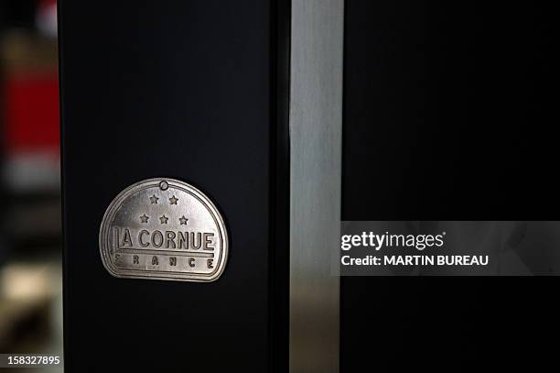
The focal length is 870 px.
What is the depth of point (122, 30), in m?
0.356
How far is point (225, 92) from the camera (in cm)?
35.3
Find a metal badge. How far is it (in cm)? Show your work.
Location: (163, 233)
Endpoints: (101, 225), (227, 241)
Apparent span = √((227 - 101)² + (241 - 225)²) = 127 px
True span ≈ 5.3 cm
Distance = focal length · true span / apparent span = 870 · 5.3 / 127 = 36.3 cm
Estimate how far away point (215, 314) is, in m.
0.365
